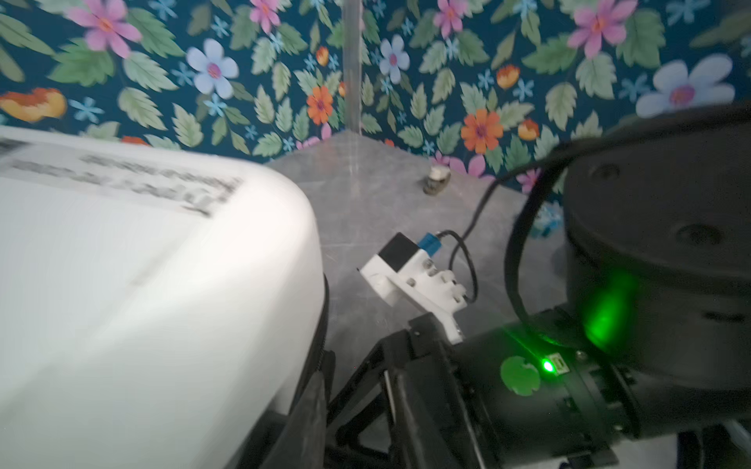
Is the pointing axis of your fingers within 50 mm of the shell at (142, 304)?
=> No
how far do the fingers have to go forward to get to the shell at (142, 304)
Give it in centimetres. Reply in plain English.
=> The approach depth from the fingertips to the shell at (142, 304) is about 0.7 cm.
